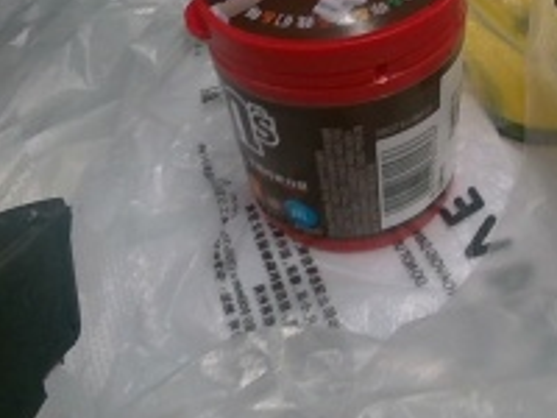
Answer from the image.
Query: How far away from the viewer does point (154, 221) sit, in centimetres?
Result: 18.5
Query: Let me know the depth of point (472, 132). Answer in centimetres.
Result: 19.5
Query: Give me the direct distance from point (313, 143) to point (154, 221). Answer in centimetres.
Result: 6.5
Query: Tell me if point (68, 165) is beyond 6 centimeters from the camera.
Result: Yep.
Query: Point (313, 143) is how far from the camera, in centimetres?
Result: 14.1
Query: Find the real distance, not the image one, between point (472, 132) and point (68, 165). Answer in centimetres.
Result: 12.4
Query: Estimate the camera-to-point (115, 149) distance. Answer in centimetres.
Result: 21.2
